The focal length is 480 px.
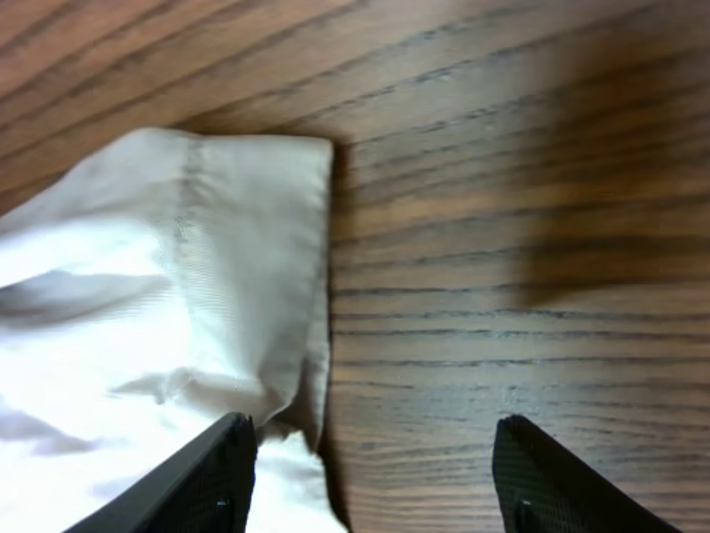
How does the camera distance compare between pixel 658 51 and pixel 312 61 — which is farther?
pixel 312 61

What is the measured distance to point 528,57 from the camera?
0.091 m

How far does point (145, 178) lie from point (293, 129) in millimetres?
43

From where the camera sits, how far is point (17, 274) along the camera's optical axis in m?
0.143

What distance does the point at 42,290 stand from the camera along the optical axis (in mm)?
152

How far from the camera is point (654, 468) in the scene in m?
0.119

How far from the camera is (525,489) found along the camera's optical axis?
7.7 cm

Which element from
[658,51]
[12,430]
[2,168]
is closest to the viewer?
[658,51]

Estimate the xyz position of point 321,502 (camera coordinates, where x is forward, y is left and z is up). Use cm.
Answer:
(16.2, 1.1, -8.0)

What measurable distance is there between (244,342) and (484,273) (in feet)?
0.216

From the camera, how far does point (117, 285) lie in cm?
14.0

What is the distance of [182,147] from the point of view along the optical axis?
120mm

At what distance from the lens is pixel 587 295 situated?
0.106 metres

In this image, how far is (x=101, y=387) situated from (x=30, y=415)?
4.6cm

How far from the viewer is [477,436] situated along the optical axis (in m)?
0.133

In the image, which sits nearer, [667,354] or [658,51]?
[658,51]

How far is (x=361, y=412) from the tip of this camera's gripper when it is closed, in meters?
0.048

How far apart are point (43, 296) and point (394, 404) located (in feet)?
0.372

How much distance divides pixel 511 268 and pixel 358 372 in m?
0.053

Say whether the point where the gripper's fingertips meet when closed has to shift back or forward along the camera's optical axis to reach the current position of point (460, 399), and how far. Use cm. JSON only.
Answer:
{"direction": "forward", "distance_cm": 3.4}

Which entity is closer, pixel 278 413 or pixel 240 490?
pixel 240 490

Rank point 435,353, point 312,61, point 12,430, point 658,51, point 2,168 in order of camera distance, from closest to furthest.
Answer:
1. point 658,51
2. point 312,61
3. point 435,353
4. point 2,168
5. point 12,430

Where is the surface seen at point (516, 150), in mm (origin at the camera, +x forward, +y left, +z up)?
(98, -34, 24)

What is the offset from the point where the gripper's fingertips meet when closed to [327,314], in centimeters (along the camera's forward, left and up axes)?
(3.6, 1.1, 2.1)

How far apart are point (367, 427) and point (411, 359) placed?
0.030m

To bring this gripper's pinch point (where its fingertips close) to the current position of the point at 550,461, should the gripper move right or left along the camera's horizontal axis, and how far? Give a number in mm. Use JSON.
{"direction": "right", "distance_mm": 26}

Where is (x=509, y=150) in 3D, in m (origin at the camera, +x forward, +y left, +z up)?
(0.099, -0.032, 0.024)
